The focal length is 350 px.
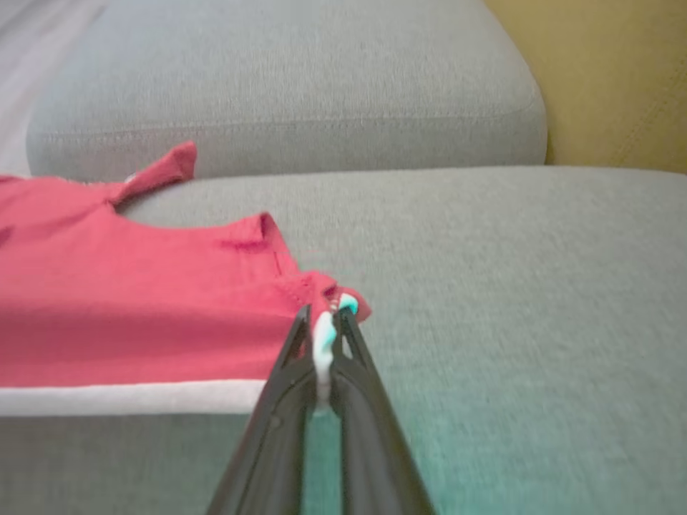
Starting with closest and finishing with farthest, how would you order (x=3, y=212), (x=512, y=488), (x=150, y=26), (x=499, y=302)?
1. (x=512, y=488)
2. (x=499, y=302)
3. (x=3, y=212)
4. (x=150, y=26)

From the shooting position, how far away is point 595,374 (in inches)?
5.67

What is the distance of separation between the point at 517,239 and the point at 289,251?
0.121 metres

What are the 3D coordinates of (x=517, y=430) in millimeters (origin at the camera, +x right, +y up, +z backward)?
(63, -63, -127)

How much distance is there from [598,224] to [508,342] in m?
0.109

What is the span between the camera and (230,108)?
0.333 metres

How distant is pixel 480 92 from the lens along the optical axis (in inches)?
14.23

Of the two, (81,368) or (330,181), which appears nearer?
(81,368)

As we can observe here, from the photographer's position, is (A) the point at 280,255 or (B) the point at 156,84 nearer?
(A) the point at 280,255

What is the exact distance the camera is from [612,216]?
0.709 feet

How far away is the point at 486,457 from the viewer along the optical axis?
0.120 m

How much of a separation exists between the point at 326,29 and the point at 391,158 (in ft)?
0.514

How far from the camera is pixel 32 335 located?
5.38 inches

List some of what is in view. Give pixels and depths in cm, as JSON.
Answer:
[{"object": "green light", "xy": [434, 443], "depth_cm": 12.2}]

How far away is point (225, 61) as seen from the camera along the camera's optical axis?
0.350 m

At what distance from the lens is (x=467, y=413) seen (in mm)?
130

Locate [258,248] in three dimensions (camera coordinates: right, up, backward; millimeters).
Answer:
(-44, 5, -181)

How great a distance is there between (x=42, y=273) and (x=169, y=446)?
11.7 centimetres
